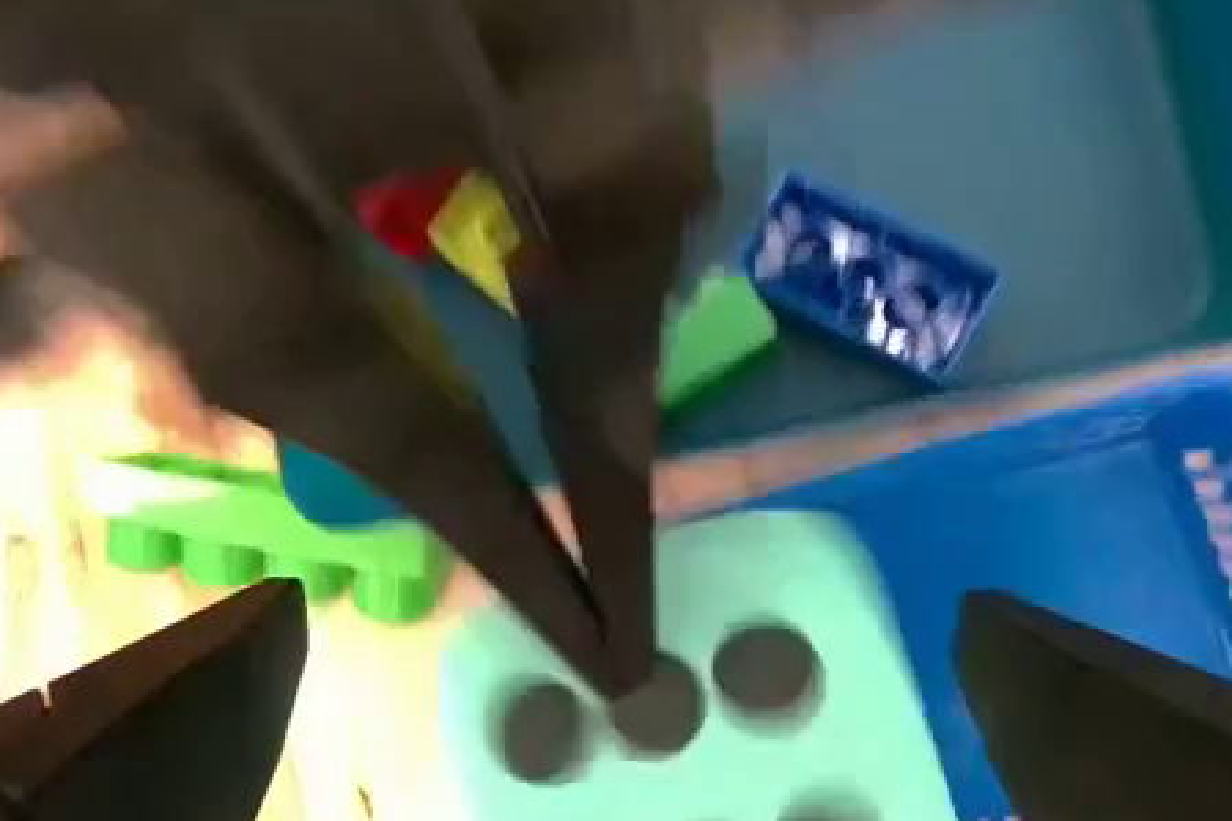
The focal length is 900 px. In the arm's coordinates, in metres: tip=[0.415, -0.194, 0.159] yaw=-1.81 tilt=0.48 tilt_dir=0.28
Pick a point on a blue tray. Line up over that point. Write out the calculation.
Blue tray: at (1156, 509)
Spot straight below the gripper: (674, 592)
Gap right in the picture ≈ 0.115 m
Gap up in the picture ≈ 0.016 m
Picture right, in the arm's axes = (cos(yaw), sin(yaw)) = (cos(-1.81), sin(-1.81)) = (-0.237, -0.972)
Picture up, in the arm's axes = (-sin(yaw), cos(yaw)) = (0.972, -0.237)
Move = gap right × picture right + gap up × picture up = 0.115 × (-0.237, -0.972) + 0.016 × (0.972, -0.237) = (-0.012, -0.116) m
New position = tip + move = (0.415, -0.194) + (-0.012, -0.116) = (0.403, -0.310) m
Length of the move = √((-0.012)² + (-0.116)²) = 0.117 m
Lined up before moving (within 0.02 m)? 0.117 ≥ 0.02, so no
